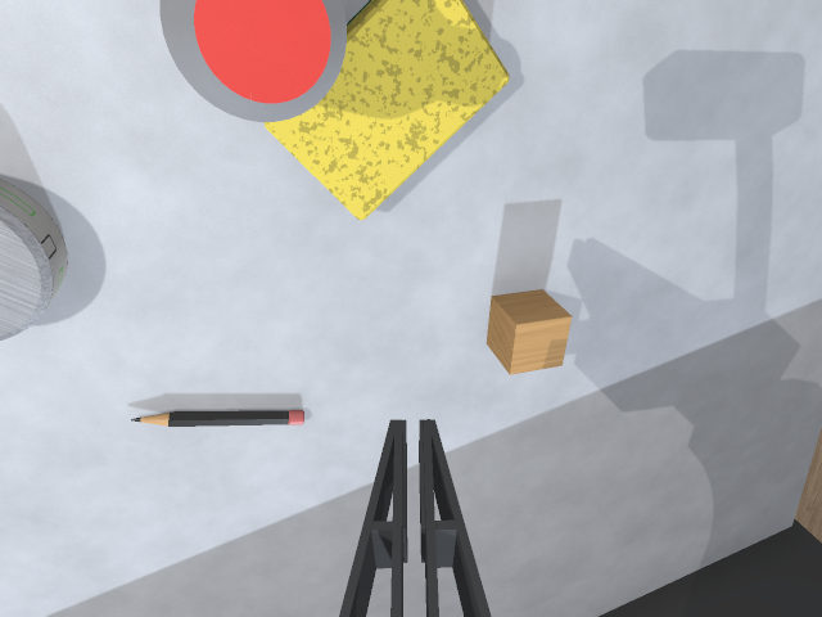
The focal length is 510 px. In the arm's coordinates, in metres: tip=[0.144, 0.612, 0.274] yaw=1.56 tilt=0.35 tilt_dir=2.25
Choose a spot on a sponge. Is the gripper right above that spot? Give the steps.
Sponge: pixel (393, 98)
Spot straight below the gripper: (308, 185)
Gap right in the picture ≈ 0.045 m
Gap up in the picture ≈ 0.049 m
Picture right, in the arm's axes = (cos(yaw), sin(yaw)) = (cos(1.56), sin(1.56)) = (0.011, 1.000)
Picture up, in the arm's axes = (-sin(yaw), cos(yaw)) = (-1.000, 0.011)
Move = gap right * picture right + gap up * picture up = 0.045 * (0.011, 1.000) + 0.049 * (-1.000, 0.011) = (-0.049, 0.046) m
Target = tip + move = (0.144, 0.612) + (-0.049, 0.046) = (0.095, 0.658) m
Distance to move = sqrt((-0.049)^2 + 0.046^2) = 0.067 m
Lined up (within 0.02 m)? 0.067 >= 0.02, so no
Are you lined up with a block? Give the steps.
Block: pixel (528, 330)
Spot straight below the gripper: (308, 185)
Gap right in the picture ≈ 0.134 m
Gap up in the picture ≈ -0.103 m
Picture right, in the arm's axes = (cos(yaw), sin(yaw)) = (cos(1.56), sin(1.56)) = (0.011, 1.000)
Picture up, in the arm's axes = (-sin(yaw), cos(yaw)) = (-1.000, 0.011)
Move = gap right * picture right + gap up * picture up = 0.134 * (0.011, 1.000) + (-0.103) * (-1.000, 0.011) = (0.104, 0.133) m
Target = tip + move = (0.144, 0.612) + (0.104, 0.133) = (0.248, 0.745) m
Distance to move = sqrt(0.104^2 + 0.133^2) = 0.169 m
Lined up (within 0.02 m)? 0.169 >= 0.02, so no
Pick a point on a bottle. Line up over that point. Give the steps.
Bottle: pixel (257, 53)
Spot straight below the gripper: (308, 185)
Gap right in the picture ≈ -0.022 m
Gap up in the picture ≈ 0.080 m
Picture right, in the arm's axes = (cos(yaw), sin(yaw)) = (cos(1.56), sin(1.56)) = (0.011, 1.000)
Picture up, in the arm's axes = (-sin(yaw), cos(yaw)) = (-1.000, 0.011)
Move = gap right * picture right + gap up * picture up = -0.022 * (0.011, 1.000) + 0.080 * (-1.000, 0.011) = (-0.080, -0.021) m
Target = tip + move = (0.144, 0.612) + (-0.080, -0.021) = (0.064, 0.591) m
Distance to move = sqrt((-0.080)^2 + (-0.021)^2) = 0.083 m
Lined up before moving (within 0.02 m)? 0.083 >= 0.02, so no
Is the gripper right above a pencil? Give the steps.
Pencil: pixel (225, 418)
Spot straight below the gripper: (308, 185)
Gap right in the picture ≈ -0.075 m
Gap up in the picture ≈ -0.155 m
Picture right, in the arm's axes = (cos(yaw), sin(yaw)) = (cos(1.56), sin(1.56)) = (0.011, 1.000)
Picture up, in the arm's axes = (-sin(yaw), cos(yaw)) = (-1.000, 0.011)
Move = gap right * picture right + gap up * picture up = -0.075 * (0.011, 1.000) + (-0.155) * (-1.000, 0.011) = (0.154, -0.077) m
Target = tip + move = (0.144, 0.612) + (0.154, -0.077) = (0.298, 0.535) m
Distance to move = sqrt(0.154^2 + (-0.077)^2) = 0.172 m
Lined up (within 0.02 m)? 0.172 >= 0.02, so no
